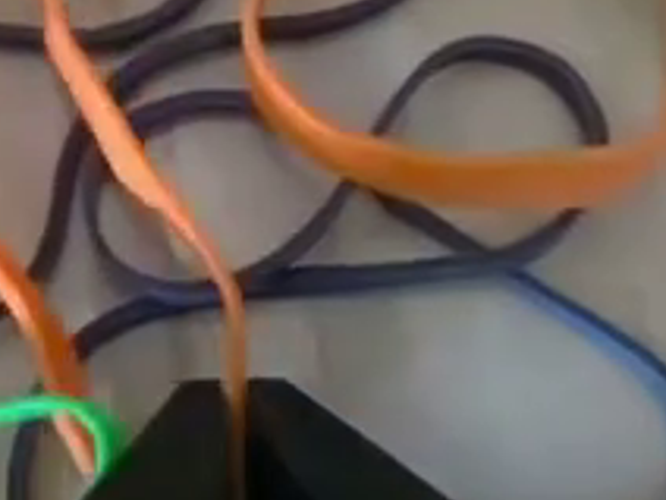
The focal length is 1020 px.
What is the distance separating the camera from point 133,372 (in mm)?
109

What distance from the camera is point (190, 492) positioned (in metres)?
0.077

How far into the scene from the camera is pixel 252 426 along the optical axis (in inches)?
3.72

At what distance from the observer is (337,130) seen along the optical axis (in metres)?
0.110

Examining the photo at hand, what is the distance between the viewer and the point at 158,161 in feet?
0.379

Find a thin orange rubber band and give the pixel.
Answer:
(80, 183)

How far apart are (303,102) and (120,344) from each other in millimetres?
35

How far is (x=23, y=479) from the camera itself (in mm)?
105

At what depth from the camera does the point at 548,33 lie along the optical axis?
125 mm

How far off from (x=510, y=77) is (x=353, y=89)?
0.060 ft

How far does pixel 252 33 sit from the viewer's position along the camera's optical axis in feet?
0.371

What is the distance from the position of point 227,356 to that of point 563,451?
0.037m

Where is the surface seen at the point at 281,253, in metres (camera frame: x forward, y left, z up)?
(0.113, 0.006, 0.000)

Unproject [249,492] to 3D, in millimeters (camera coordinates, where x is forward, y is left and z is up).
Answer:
(93, 8, -22)

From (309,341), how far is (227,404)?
0.016m
